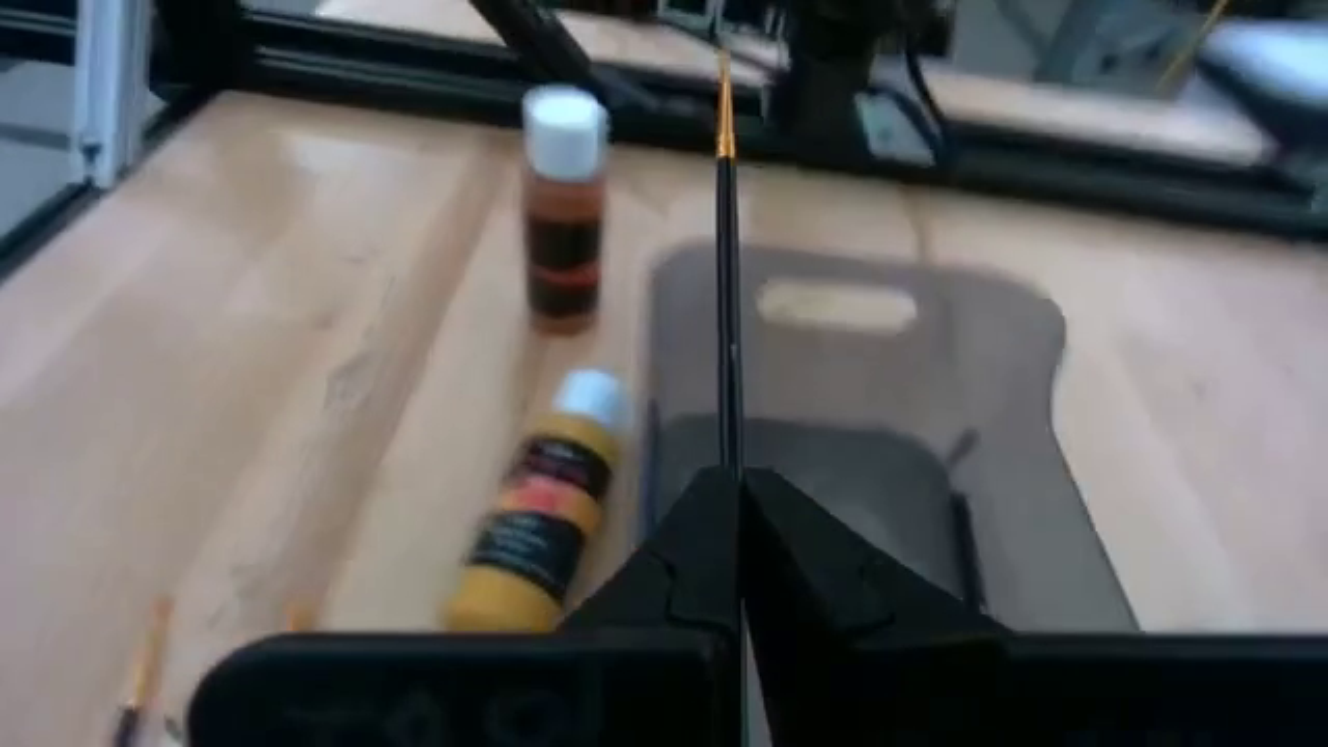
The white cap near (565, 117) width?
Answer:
about 2.9 cm
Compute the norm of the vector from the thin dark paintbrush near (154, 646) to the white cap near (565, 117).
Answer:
about 21.1 cm
